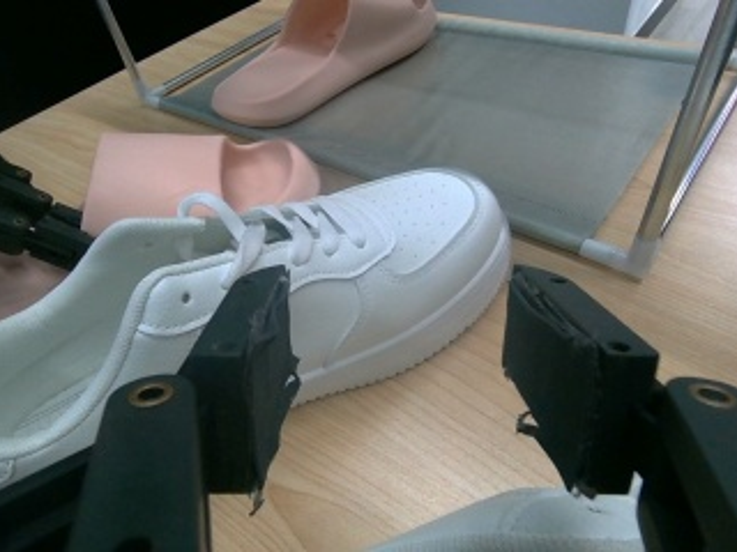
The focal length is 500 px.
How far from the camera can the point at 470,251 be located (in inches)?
9.56

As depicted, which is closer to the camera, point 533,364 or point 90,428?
point 533,364

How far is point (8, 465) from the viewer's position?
0.16m

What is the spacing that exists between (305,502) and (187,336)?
95 millimetres

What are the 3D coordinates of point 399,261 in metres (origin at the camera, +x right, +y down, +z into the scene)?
(0.014, -0.007, 0.223)

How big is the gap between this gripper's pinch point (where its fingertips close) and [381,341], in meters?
0.12

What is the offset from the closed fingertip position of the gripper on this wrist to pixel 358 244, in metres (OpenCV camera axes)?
(-0.011, -0.020, 0.106)

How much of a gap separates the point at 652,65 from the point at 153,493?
48.9 centimetres

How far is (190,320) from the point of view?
0.17m

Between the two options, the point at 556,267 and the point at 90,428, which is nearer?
the point at 90,428

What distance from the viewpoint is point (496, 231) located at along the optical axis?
254 mm

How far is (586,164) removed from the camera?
0.34 m

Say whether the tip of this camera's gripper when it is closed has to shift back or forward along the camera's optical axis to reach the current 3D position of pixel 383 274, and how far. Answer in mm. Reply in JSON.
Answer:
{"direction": "forward", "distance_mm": 106}

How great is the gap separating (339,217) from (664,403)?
0.574ft

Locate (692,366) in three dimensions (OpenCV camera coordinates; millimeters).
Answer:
(151, 43, 236)

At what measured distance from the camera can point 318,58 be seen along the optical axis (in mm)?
453

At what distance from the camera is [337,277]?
0.21 m

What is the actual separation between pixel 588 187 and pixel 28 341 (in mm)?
323

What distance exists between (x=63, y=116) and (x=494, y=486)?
21.72 inches

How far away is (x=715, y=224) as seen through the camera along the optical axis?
295 millimetres

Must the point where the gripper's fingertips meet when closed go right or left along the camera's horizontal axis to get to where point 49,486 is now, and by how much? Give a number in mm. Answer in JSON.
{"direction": "left", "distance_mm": 46}

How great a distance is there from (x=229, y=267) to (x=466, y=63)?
14.62 inches

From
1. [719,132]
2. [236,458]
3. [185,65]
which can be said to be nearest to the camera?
[236,458]

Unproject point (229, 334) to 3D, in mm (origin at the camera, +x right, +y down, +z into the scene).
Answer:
(-22, 9, 77)

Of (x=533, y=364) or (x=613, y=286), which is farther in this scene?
(x=613, y=286)

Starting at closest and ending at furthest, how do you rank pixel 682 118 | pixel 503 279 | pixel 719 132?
pixel 682 118 → pixel 503 279 → pixel 719 132

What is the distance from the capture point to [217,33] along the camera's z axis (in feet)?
2.04
